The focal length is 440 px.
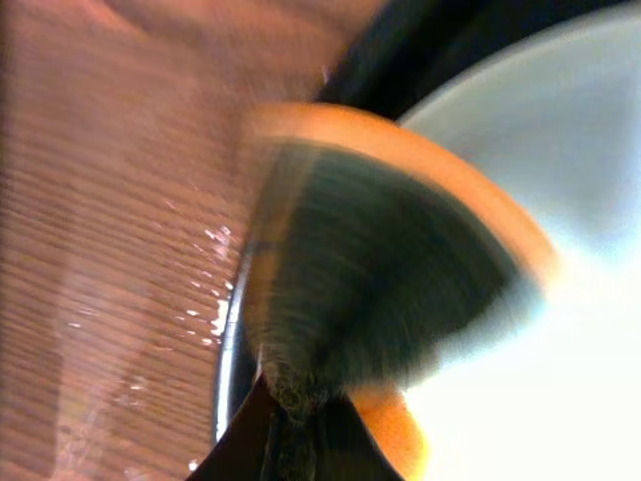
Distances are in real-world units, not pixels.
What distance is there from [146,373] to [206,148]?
0.242 feet

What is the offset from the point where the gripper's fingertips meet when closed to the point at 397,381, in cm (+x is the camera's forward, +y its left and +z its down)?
(2.4, -2.7, 0.4)

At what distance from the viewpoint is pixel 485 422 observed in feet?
0.40

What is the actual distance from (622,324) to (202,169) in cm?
11.7

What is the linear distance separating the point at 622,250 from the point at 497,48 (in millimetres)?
58

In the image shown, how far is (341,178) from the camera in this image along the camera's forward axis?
0.342 ft

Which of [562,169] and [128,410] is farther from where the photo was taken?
[128,410]

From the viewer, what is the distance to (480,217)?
0.354ft

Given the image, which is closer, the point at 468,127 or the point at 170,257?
the point at 468,127

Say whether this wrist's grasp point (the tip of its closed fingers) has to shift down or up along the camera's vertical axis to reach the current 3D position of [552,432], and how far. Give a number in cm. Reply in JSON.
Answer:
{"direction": "down", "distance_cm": 1.8}

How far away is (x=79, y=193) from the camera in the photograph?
124 mm

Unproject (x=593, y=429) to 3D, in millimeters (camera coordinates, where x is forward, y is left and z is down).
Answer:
(118, -73, 50)

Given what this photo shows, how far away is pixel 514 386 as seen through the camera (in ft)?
0.39

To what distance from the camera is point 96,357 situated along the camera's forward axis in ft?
0.45

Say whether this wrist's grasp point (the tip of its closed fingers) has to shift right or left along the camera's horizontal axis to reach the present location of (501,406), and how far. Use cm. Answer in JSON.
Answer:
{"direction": "right", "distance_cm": 5.5}

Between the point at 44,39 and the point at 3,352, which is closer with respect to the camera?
the point at 44,39

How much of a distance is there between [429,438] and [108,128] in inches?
4.93

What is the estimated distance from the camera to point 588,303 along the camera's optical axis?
0.370ft

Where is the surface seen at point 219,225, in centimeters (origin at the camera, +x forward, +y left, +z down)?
(12.2, 2.9, -0.4)

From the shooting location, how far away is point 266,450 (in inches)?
2.48

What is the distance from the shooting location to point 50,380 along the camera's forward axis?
0.14 meters

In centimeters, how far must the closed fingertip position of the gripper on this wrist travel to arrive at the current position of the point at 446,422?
5.1

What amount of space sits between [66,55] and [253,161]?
60mm

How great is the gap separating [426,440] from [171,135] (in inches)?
4.34

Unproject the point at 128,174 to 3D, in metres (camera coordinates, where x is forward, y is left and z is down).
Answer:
(0.122, 0.055, -0.019)
